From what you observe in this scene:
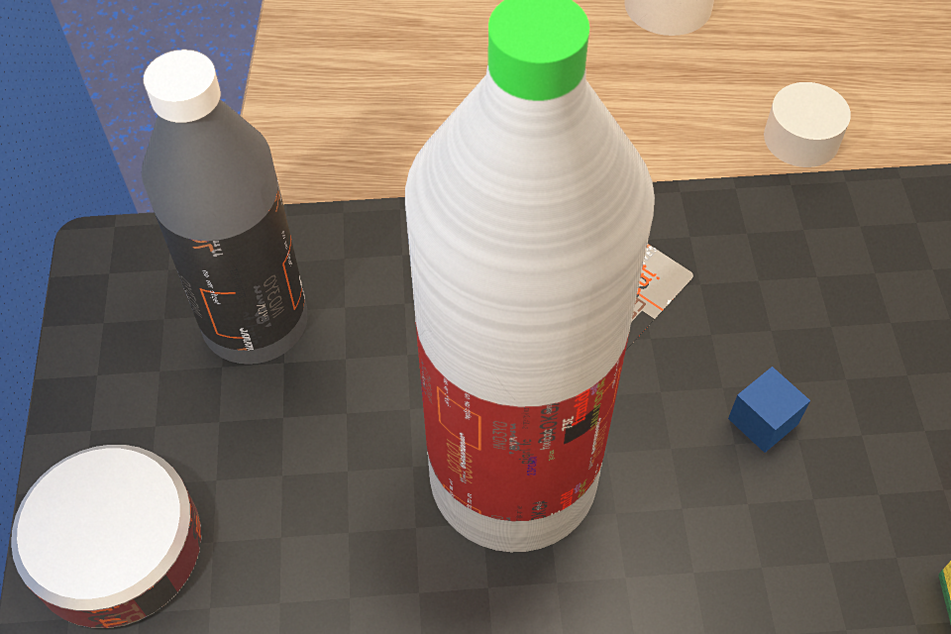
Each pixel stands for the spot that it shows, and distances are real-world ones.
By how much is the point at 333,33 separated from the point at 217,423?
29.9 centimetres

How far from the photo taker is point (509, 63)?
0.337 metres

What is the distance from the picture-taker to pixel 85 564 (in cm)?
54.1

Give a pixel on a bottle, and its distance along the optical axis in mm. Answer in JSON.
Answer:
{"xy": [524, 282], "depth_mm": 381}

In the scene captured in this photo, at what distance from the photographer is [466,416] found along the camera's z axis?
1.543 feet

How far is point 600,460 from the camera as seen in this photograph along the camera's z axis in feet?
1.795

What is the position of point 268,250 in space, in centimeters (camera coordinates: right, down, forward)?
(-10.2, -3.3, 56.9)

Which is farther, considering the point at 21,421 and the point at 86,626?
the point at 21,421

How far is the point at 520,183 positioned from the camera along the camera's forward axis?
1.195 ft

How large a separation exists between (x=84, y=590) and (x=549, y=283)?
0.290m

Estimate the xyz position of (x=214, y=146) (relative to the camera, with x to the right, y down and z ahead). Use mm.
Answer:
(-116, -76, 511)

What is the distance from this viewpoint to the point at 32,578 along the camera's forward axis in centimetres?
53.7

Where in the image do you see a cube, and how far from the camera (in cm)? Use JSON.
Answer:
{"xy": [768, 409], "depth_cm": 59.3}

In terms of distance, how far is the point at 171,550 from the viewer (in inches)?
21.47

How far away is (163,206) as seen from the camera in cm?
52.8

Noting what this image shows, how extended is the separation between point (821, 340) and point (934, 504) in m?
0.108

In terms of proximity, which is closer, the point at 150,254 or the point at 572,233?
the point at 572,233

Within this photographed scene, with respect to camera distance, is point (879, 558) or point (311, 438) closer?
point (879, 558)

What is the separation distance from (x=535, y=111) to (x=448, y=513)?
0.282m
